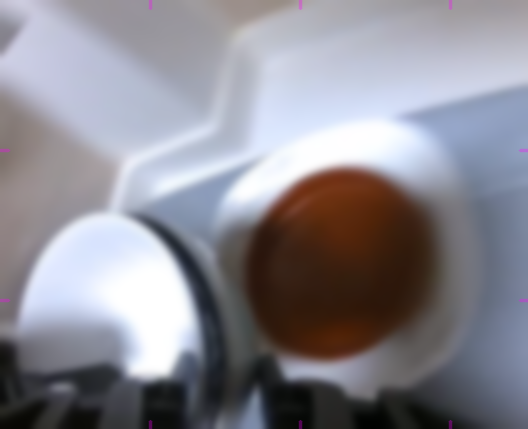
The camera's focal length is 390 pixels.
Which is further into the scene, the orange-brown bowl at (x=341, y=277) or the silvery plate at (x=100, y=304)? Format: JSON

{"estimate": "orange-brown bowl"}

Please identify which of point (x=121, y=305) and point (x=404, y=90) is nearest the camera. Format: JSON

{"estimate": "point (x=121, y=305)"}

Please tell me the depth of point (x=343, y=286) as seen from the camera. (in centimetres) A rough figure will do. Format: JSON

{"estimate_cm": 28}

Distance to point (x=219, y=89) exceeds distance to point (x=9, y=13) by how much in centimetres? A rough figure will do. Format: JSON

{"estimate_cm": 17}

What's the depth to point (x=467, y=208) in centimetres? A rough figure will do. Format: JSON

{"estimate_cm": 26}

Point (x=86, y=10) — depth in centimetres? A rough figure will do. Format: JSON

{"estimate_cm": 29}

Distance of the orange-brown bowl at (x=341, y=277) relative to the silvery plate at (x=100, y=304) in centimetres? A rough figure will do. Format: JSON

{"estimate_cm": 18}

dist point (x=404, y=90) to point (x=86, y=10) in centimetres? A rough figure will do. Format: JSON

{"estimate_cm": 29}

